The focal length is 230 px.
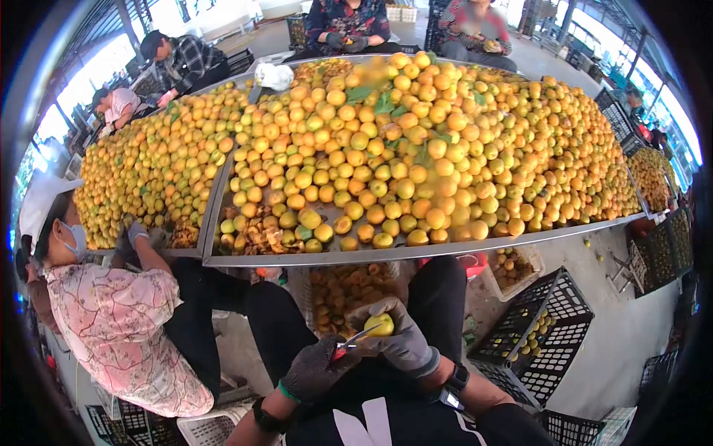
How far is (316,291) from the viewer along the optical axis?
32.93 inches

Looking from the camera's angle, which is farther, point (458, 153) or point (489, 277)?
point (489, 277)

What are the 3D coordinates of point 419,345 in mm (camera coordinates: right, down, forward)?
(87, 183, 299)

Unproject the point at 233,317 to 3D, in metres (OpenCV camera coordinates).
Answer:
(-0.572, 0.427, 0.849)

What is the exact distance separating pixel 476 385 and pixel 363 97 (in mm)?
698

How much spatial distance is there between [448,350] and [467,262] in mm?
434

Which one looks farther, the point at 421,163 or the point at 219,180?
the point at 219,180

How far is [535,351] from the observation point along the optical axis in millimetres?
745

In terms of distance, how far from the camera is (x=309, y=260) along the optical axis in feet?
1.657

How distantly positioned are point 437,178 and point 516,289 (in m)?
0.659

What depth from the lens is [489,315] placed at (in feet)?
2.720

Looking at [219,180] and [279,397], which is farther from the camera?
[219,180]

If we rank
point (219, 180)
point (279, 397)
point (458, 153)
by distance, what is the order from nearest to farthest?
1. point (279, 397)
2. point (458, 153)
3. point (219, 180)

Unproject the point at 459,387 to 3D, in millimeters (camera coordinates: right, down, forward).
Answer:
(160, 266, 274)

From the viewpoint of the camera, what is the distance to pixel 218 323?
2.666 feet

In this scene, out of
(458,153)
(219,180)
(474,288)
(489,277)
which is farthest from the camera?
(474,288)

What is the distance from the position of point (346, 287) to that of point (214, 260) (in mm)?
480

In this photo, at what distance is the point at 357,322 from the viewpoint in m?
0.336

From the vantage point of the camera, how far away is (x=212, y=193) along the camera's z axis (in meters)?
0.580

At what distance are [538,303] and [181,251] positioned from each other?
1.401m

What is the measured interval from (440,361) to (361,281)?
1.744 feet

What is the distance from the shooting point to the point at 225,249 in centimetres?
54.6

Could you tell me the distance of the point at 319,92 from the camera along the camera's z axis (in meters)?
0.596
